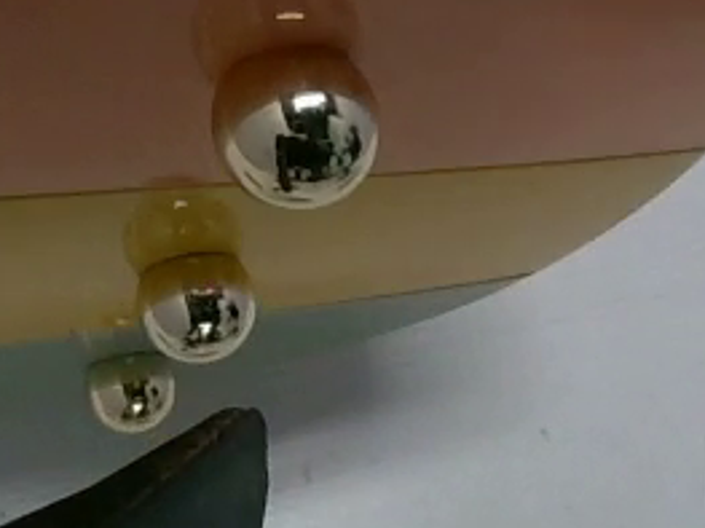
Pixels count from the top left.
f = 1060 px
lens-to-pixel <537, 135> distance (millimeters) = 187
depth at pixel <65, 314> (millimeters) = 226
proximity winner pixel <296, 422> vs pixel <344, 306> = pixel <344, 306>
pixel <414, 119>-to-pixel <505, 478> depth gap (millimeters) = 199
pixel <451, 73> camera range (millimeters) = 157
